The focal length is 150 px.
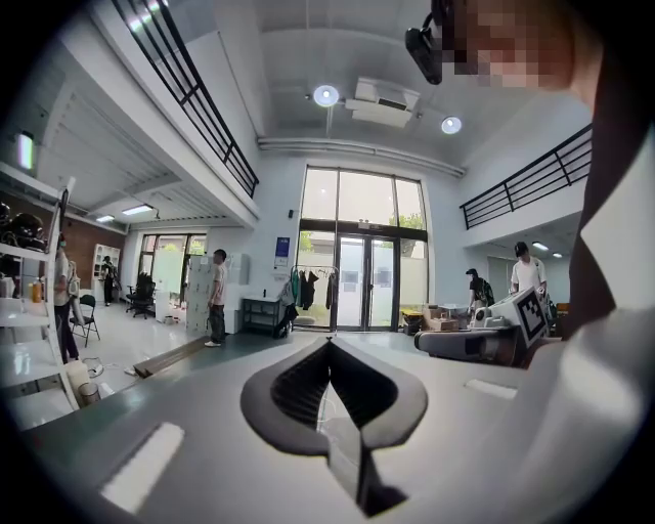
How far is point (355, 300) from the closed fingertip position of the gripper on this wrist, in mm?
3763

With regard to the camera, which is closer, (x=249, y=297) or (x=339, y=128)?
(x=249, y=297)

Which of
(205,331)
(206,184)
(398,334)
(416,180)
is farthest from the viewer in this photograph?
(416,180)

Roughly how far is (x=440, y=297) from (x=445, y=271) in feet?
2.283

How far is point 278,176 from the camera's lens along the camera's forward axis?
3.708 metres

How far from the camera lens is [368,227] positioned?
3.870m

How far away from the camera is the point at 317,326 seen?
3.557 m

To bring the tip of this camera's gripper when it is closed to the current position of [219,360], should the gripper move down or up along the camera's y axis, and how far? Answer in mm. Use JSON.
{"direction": "down", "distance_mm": 1296}

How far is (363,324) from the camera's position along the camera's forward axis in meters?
3.591

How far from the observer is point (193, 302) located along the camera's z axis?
2.769 meters

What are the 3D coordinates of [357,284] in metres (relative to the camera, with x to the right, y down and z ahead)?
(0.773, 0.564, 3.745)

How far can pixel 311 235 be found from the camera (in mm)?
3812

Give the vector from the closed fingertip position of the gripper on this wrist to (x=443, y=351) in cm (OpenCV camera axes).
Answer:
(13.8, 5.9, 3.9)

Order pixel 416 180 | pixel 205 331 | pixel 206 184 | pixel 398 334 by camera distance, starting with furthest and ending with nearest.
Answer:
pixel 416 180 → pixel 398 334 → pixel 205 331 → pixel 206 184

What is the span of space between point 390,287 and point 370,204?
7.463ft

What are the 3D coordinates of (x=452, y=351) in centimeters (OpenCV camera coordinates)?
(15.6, 11.2, 14.3)

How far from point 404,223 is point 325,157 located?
113.32 inches

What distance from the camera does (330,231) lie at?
3.812 m

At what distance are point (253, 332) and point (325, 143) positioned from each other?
4.931 m

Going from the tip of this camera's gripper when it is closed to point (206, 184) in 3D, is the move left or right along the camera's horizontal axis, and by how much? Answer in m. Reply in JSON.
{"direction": "left", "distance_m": 1.671}

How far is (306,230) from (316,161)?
6.823 ft

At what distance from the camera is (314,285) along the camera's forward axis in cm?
358.5

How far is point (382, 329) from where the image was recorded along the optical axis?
141.28 inches

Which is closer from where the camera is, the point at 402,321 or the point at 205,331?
the point at 205,331

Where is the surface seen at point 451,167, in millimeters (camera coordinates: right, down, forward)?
(3898, -2920, 3588)

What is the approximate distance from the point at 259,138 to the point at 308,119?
1.548 m

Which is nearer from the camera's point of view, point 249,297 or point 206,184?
point 206,184
